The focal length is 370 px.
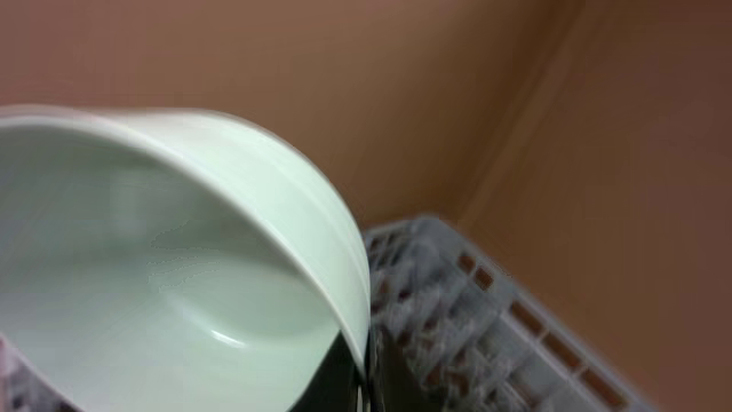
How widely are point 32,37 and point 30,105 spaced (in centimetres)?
3.5

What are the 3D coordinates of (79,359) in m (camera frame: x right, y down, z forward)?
(-0.086, 0.047, 0.112)

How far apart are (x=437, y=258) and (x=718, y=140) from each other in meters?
0.366

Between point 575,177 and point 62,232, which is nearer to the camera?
point 62,232

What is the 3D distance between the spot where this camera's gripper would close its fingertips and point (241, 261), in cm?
6.5

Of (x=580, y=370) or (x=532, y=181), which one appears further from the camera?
(x=532, y=181)

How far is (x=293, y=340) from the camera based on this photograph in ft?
0.457

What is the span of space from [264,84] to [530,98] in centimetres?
44.6

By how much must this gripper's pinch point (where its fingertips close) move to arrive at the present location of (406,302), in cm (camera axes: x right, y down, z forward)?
(6.0, 9.7, 40.8)

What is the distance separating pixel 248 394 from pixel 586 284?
1.910ft

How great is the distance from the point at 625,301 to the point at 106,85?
64.7 cm

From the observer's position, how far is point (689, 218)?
46.5cm

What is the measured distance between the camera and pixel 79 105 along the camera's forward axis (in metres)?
0.214

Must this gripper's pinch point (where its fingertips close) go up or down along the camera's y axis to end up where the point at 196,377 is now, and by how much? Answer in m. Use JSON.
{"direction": "down", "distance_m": 0.024}

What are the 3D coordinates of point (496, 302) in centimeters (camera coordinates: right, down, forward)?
(18.0, 13.1, 49.5)

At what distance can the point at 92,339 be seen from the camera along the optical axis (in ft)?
0.379

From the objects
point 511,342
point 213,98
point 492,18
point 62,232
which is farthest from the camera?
point 511,342

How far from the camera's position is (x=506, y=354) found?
0.482 m

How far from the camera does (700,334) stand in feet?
1.544

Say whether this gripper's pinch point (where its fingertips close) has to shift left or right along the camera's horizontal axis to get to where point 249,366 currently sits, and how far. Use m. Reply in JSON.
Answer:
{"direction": "left", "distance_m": 0.040}

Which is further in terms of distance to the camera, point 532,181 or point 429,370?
point 532,181

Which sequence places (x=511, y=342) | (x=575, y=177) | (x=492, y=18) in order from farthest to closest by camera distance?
(x=575, y=177)
(x=511, y=342)
(x=492, y=18)

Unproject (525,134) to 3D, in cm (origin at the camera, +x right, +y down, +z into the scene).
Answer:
(26.3, -11.4, 59.6)

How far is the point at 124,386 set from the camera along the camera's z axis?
0.381 ft

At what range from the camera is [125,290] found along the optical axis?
125mm

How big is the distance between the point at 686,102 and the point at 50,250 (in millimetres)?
612

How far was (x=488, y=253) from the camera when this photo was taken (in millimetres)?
676
